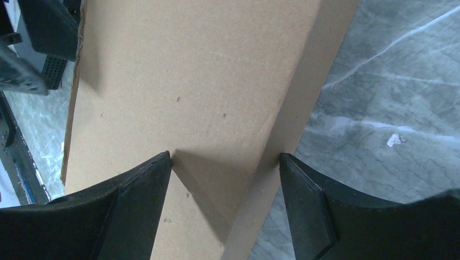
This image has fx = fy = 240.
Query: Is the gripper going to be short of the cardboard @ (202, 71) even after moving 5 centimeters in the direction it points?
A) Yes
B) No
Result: B
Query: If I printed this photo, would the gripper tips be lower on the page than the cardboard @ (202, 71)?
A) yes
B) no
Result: A
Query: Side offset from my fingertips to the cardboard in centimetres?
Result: Left: 1.3 centimeters.
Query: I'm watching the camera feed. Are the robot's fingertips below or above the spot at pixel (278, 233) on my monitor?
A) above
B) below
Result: A
